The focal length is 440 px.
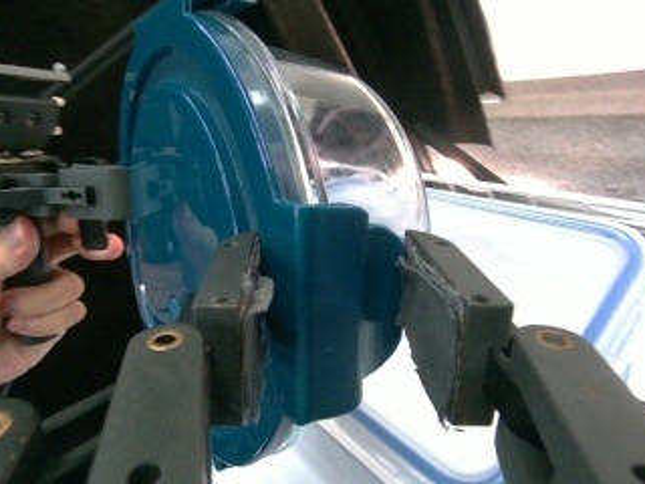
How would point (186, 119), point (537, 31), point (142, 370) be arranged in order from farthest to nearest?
point (537, 31) > point (186, 119) > point (142, 370)

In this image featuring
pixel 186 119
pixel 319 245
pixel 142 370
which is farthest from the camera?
pixel 186 119

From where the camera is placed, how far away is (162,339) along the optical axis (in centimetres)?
6.7

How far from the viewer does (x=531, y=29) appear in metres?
1.625

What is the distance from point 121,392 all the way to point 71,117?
115.7 centimetres

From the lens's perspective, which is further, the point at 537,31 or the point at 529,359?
the point at 537,31

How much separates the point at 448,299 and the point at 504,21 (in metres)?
1.904

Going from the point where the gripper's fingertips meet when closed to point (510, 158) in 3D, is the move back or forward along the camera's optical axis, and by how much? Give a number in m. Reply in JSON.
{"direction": "forward", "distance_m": 1.542}

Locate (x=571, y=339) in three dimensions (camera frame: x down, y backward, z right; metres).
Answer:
(0.015, -0.070, 0.039)

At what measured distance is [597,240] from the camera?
0.593 feet

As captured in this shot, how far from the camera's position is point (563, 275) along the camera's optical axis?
0.183m

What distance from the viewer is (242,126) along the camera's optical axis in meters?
0.097

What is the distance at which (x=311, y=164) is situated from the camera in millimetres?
96

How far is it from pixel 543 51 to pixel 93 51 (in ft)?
4.994

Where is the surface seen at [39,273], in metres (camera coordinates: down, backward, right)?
(0.018, -0.237, -0.160)

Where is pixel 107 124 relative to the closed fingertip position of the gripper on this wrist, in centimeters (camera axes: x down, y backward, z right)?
(-30.2, -94.9, -53.9)

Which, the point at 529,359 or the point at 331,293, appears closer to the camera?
the point at 529,359

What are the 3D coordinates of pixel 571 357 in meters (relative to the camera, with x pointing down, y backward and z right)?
(0.017, -0.066, 0.036)

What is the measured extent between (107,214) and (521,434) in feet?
0.593

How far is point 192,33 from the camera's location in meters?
0.117

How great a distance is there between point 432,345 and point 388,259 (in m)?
0.022

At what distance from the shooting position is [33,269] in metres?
0.234

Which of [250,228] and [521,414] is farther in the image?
[250,228]

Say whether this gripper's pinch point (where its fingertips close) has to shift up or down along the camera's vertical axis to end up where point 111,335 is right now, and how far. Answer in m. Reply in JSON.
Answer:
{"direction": "down", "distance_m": 0.261}

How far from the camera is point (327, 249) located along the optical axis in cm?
8.7

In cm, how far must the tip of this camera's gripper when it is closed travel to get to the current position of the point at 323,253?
2.7

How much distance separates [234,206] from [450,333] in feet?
0.195
